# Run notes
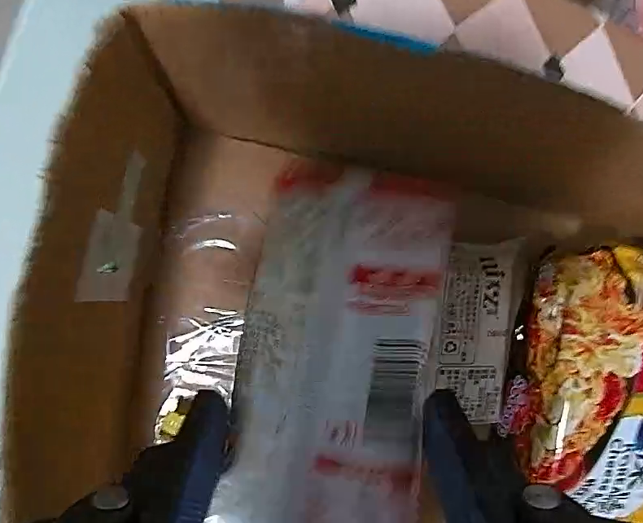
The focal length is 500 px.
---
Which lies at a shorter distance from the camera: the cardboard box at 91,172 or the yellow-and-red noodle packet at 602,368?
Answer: cardboard box
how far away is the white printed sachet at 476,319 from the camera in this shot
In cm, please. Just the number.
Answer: 19.8
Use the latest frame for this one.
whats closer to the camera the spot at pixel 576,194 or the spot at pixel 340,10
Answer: spot at pixel 576,194
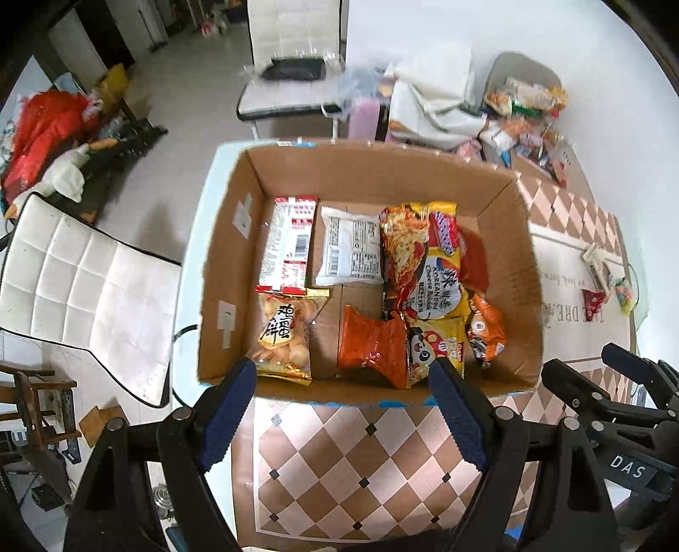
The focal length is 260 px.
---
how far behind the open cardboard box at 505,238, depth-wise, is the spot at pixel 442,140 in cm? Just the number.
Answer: 51.8
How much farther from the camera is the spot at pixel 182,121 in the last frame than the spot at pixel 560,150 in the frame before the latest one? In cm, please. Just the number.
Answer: 109.7
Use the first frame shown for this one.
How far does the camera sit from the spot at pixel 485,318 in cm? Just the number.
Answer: 19.9
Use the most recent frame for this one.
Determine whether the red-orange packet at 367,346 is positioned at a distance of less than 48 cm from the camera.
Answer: Yes
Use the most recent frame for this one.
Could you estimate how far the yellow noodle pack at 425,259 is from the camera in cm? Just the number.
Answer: 28.4
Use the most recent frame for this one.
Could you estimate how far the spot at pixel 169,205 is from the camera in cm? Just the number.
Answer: 110.0
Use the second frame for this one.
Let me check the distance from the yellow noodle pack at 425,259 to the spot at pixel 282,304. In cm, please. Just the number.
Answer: 16.5
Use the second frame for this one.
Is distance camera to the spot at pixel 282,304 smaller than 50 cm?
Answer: Yes
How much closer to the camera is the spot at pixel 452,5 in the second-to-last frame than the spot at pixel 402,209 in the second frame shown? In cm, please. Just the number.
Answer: 8.5
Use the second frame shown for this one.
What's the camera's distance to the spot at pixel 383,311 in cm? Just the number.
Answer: 30.4
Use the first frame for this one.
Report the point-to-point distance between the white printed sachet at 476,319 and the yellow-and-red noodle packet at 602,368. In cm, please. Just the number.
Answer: 6.2
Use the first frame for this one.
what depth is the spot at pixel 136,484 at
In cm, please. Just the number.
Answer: 8.0
